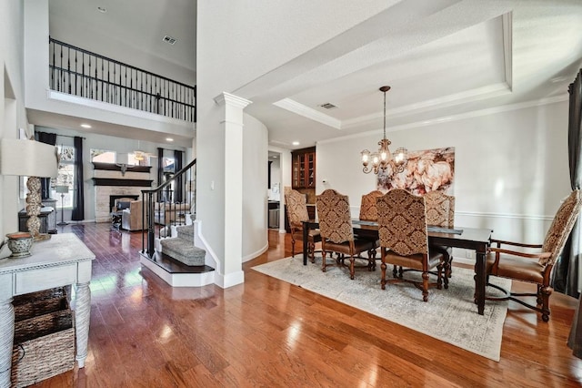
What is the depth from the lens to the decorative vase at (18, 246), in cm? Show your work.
Edges: (6, 241), (33, 241)
Actual size across the line of sight: about 17.2 cm
Apparent size = 33 - 6 = 27 px
Focal length: about 250 px
Depth = focal length * actual size / apparent size = 250 * 17.2 / 27 = 159.3 cm
